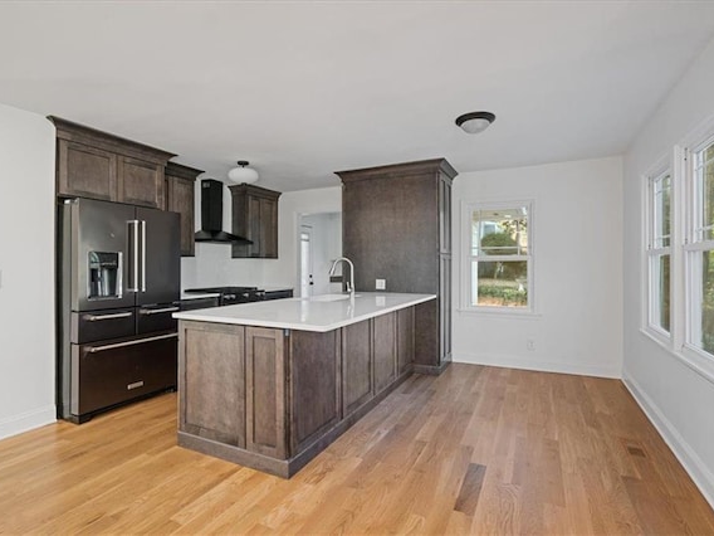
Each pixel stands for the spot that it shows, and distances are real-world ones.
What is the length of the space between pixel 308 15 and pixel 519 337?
13.4 feet

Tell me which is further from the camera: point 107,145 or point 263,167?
point 263,167

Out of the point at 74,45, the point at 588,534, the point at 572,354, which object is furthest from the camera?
the point at 572,354

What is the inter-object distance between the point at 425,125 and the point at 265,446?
2.66 metres

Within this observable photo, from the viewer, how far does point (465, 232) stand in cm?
495

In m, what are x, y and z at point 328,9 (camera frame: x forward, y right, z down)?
(1.81, -0.13, -1.17)

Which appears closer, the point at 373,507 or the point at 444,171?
the point at 373,507

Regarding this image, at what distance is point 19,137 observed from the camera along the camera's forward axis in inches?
118

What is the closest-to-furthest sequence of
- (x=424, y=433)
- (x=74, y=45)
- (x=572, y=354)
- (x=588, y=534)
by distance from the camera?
(x=588, y=534) < (x=74, y=45) < (x=424, y=433) < (x=572, y=354)

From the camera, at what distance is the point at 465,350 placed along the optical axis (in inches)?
196

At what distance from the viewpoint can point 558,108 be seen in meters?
2.93

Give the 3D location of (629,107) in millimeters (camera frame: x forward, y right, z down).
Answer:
(2918, 2014, -1185)

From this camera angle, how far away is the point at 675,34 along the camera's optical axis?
1990mm

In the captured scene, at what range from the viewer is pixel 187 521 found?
1.92 m

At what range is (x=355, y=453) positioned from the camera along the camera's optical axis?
2.60 m

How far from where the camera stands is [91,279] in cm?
328

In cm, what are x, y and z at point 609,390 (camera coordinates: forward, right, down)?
(382, 244, 118)

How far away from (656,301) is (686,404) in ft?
3.87

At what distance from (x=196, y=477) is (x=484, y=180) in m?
4.21

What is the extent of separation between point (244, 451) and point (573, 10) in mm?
2901

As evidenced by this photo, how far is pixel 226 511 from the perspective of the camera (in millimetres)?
1999

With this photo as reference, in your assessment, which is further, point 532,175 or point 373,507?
point 532,175

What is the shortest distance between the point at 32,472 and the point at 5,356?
3.17 ft
